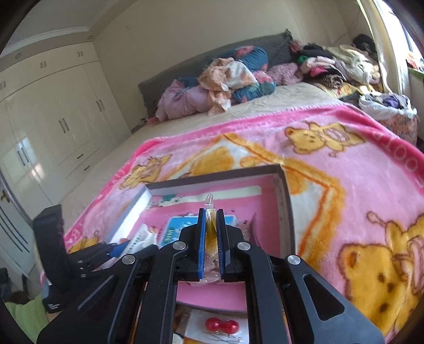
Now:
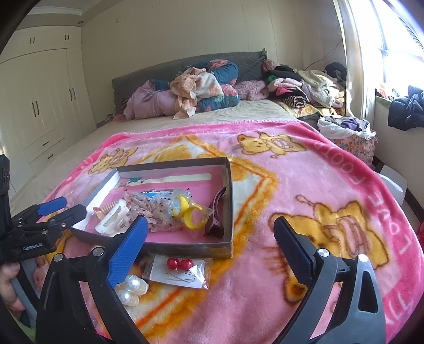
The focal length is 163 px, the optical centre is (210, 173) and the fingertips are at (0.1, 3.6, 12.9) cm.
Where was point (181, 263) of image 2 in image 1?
[224, 326]
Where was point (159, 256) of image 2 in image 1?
[196, 313]
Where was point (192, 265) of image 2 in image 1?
[237, 328]
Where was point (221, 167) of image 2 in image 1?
[273, 176]
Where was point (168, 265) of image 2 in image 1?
[207, 327]
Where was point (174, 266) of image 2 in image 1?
[215, 328]
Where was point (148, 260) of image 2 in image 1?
[183, 313]
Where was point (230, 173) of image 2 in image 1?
[286, 185]
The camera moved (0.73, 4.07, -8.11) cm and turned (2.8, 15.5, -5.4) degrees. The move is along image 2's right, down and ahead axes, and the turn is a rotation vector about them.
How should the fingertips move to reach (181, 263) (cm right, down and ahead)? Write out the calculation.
Same point in image 1: (224, 326)
Lens distortion: too large to triangulate
Estimated depth ≈ 17.4 cm
Right of the camera ≈ -3.5 cm
Down from the camera ≈ 11.0 cm
From the fingertips = (right, down, depth) - fingertips = (-3.5, 11.0, 17.4) - (0.1, 3.6, 12.9) = (-3.6, 7.4, 4.5) cm
Is that point where the fingertips would close? no
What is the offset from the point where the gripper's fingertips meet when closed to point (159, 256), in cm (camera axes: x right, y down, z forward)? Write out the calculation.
Same point in image 1: (196, 313)
Lens distortion: too large to triangulate
Estimated depth ≈ 19.0 cm
Right of the camera ≈ -6.8 cm
Down from the camera ≈ 11.1 cm
From the fingertips = (right, down, depth) - fingertips = (-6.8, 11.1, 19.0) - (0.1, 3.6, 12.9) = (-6.9, 7.5, 6.1) cm
Is that point where the fingertips would close? no
